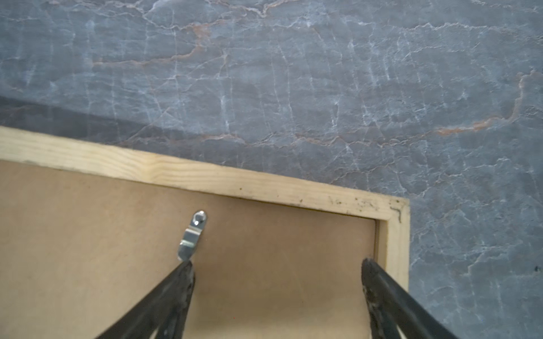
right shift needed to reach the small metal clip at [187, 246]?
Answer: no
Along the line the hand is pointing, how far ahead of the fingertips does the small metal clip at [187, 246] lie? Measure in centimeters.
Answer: 1.1 cm
